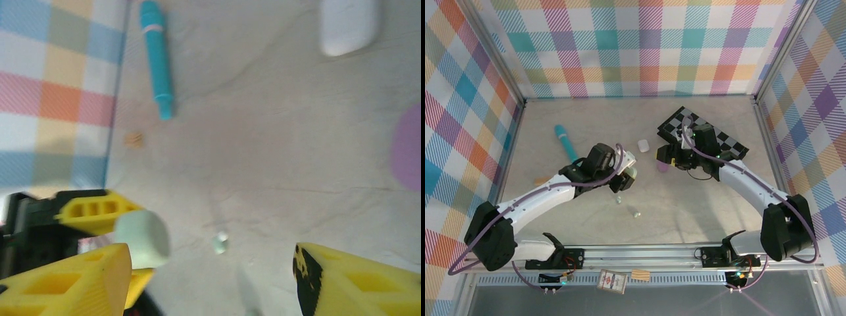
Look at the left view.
The direct distance between the lilac case at pixel (408, 145) and the white case at pixel (349, 25) works out to 4.1 inches.
Of the lilac case at pixel (408, 145) and the teal pen at pixel (156, 56), the one farther from the camera is the teal pen.
